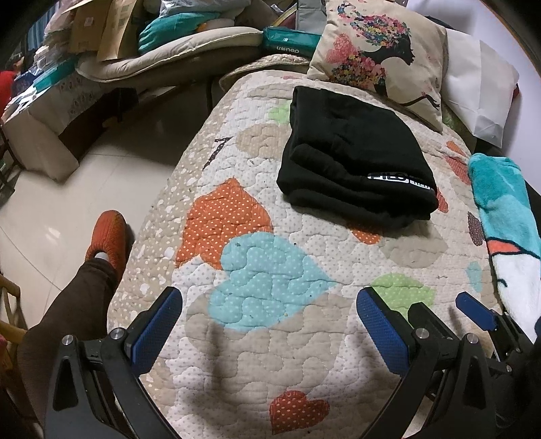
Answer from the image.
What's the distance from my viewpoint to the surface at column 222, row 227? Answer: 0.186 m
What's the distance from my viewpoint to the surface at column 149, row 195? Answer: 0.606 m
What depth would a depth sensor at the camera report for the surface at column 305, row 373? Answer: 0.124 m
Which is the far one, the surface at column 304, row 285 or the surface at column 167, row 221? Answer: the surface at column 167, row 221
